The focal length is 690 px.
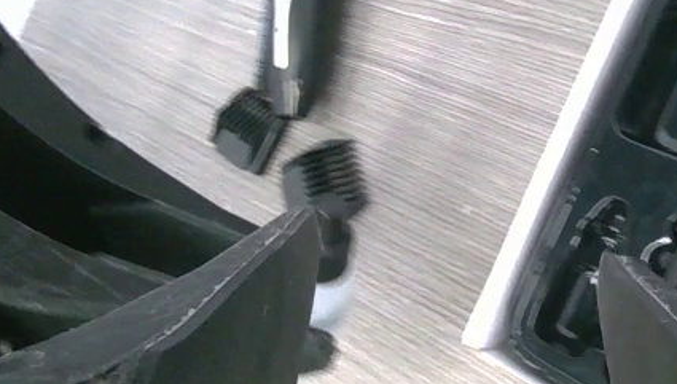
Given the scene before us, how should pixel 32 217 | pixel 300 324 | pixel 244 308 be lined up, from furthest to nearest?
1. pixel 32 217
2. pixel 300 324
3. pixel 244 308

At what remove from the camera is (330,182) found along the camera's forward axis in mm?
393

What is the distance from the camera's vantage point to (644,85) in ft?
0.857

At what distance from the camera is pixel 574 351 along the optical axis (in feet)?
0.821

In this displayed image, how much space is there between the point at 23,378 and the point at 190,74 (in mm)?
434

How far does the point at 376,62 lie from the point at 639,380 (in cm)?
31.1

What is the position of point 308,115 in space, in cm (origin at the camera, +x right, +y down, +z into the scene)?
(-1.6, -4.4, 40.5)

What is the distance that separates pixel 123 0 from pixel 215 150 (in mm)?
171

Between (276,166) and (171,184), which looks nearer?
(171,184)

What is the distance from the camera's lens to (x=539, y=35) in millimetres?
337

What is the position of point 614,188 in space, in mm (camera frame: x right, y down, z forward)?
(104, -1, 248)

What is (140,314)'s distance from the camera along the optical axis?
0.109m

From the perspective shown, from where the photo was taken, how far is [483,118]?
0.349 meters

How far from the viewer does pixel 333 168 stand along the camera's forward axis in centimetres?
39.5

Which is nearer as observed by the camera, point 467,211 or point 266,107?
point 467,211

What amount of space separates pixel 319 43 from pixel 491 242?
15.3 cm

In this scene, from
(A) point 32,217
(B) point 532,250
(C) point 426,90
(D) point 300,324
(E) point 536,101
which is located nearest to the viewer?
(D) point 300,324

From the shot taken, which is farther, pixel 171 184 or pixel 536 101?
pixel 536 101

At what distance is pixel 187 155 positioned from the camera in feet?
1.589

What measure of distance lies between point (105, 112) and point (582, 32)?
366 mm

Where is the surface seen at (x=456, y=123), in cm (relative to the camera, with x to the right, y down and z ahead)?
(6.3, -3.6, 35.8)

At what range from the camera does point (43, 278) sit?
168mm

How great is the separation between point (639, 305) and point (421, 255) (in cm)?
25.3
